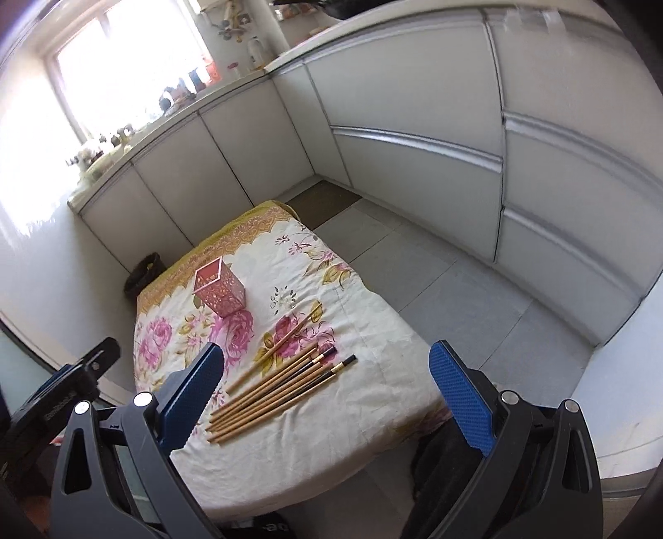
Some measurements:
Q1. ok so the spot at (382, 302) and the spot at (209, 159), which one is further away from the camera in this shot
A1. The spot at (209, 159)

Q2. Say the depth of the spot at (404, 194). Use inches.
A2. 33.0 inches

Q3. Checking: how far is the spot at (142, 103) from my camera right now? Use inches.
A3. 43.7 inches

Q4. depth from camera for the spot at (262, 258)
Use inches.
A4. 25.0 inches

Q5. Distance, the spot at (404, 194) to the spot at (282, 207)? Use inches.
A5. 16.7 inches

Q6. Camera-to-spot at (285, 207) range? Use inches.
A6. 34.0 inches

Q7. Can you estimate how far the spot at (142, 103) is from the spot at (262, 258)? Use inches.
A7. 65.5 inches

